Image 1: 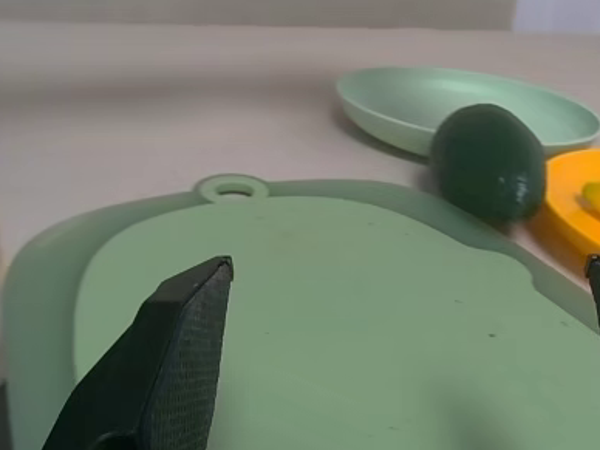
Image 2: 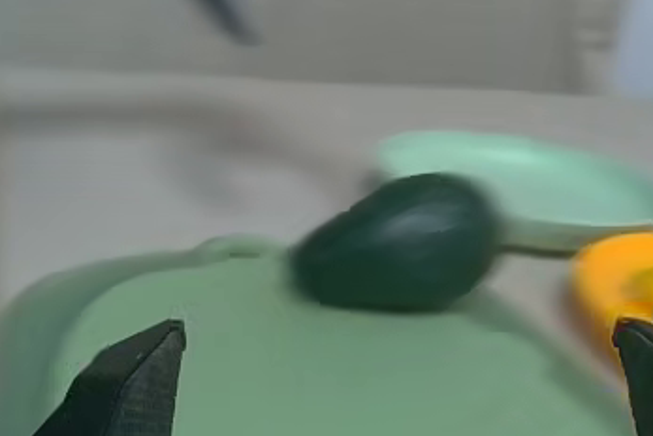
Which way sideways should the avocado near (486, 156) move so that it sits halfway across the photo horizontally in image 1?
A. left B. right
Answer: A.
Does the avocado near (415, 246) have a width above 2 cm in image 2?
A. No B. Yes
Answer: B.
